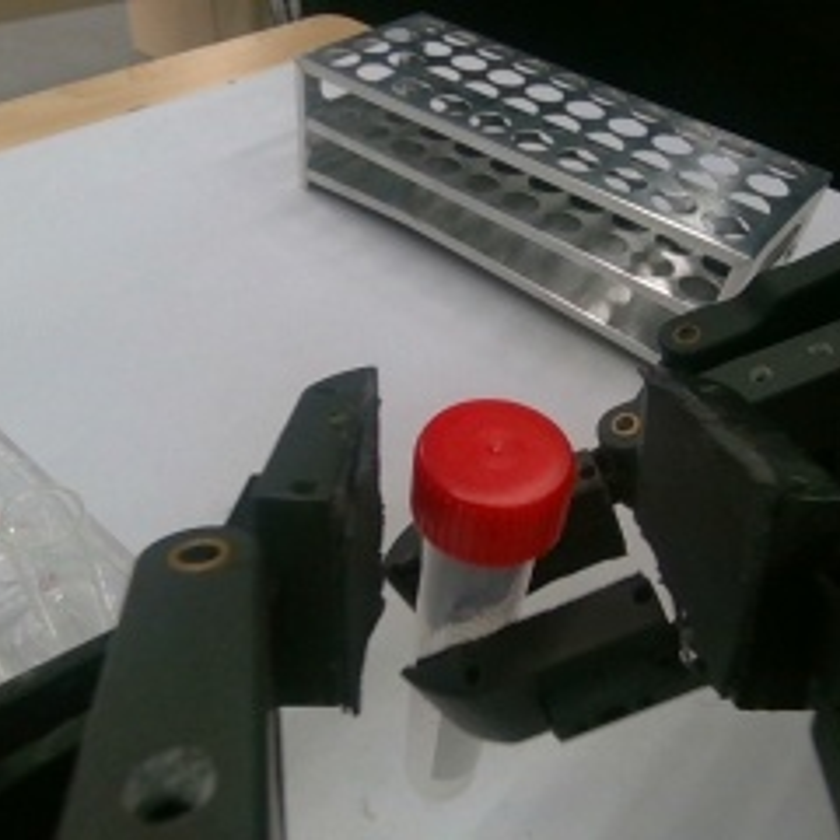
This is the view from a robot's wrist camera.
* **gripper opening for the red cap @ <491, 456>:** 2 cm.
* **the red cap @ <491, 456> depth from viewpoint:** 10 cm.
